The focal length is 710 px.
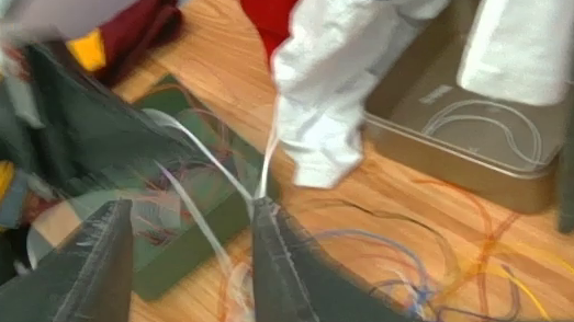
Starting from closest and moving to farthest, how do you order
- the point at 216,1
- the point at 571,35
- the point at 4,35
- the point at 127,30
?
the point at 4,35 < the point at 571,35 < the point at 127,30 < the point at 216,1

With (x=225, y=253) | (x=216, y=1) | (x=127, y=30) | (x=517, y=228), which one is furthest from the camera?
(x=216, y=1)

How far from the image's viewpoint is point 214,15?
37.69 inches

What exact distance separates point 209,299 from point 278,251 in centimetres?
58.6

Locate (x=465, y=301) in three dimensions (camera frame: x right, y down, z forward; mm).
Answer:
(144, 116, 613)

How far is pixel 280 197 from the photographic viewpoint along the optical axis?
734 millimetres

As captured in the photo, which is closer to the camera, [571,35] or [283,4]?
[571,35]

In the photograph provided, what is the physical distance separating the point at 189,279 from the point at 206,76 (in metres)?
0.288

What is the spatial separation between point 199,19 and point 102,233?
0.874 metres

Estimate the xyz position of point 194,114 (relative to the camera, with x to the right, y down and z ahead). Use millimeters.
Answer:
(-110, -55, 821)

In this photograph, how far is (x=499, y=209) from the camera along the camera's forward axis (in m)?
0.656

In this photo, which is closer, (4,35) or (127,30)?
(4,35)

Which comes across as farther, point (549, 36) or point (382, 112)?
point (382, 112)

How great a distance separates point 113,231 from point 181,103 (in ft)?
2.291

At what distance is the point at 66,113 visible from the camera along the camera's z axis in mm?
426

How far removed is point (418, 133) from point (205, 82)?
318mm

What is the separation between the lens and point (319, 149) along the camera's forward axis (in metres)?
0.729

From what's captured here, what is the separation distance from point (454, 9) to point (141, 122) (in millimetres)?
434

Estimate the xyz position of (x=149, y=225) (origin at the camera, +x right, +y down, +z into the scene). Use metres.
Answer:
(-0.147, 0.068, 0.742)

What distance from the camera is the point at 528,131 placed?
2.270 ft

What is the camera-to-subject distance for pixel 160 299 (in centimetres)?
69.7

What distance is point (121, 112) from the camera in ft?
1.437

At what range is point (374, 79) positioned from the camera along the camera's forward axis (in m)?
0.736
